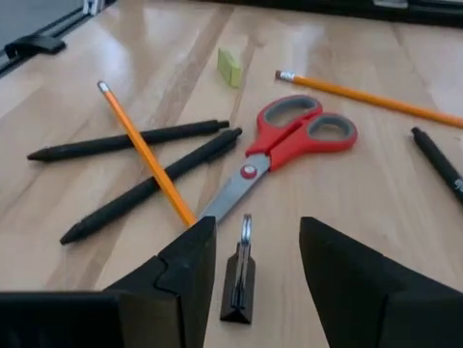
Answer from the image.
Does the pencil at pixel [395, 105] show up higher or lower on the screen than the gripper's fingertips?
Higher.
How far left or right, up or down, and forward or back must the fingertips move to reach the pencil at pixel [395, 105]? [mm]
Right 145 millimeters, up 15 millimeters, forward 197 millimeters.
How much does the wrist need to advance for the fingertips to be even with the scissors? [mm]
131 millimeters.
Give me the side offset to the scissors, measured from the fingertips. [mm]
Right 32 millimeters.
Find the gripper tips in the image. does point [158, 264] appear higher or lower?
Lower.
